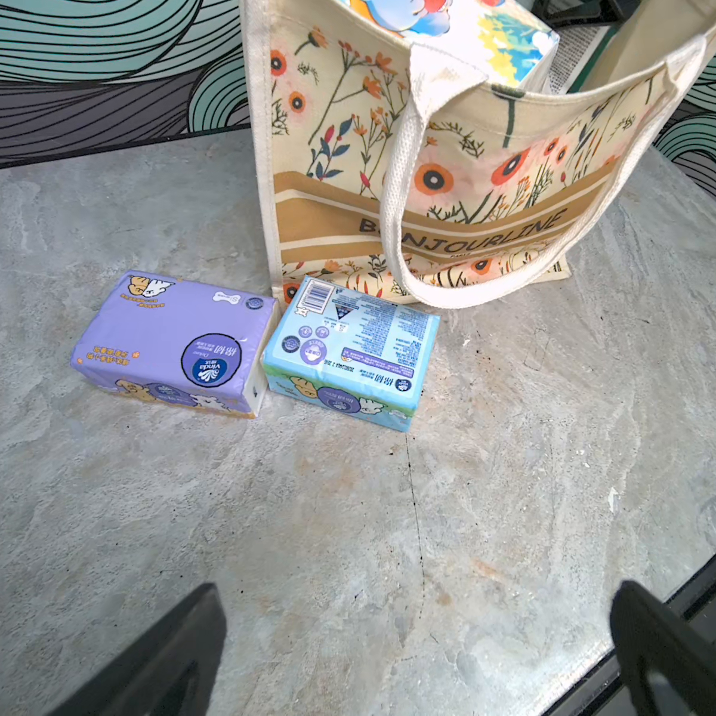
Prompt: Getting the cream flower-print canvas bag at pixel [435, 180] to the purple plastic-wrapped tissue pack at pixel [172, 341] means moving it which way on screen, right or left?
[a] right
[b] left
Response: b

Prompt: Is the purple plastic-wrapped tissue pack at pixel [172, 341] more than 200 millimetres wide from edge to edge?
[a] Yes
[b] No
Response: b

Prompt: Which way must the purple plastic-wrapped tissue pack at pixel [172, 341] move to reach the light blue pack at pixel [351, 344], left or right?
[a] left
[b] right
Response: b

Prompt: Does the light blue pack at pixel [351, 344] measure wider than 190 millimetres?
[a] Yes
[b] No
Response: b

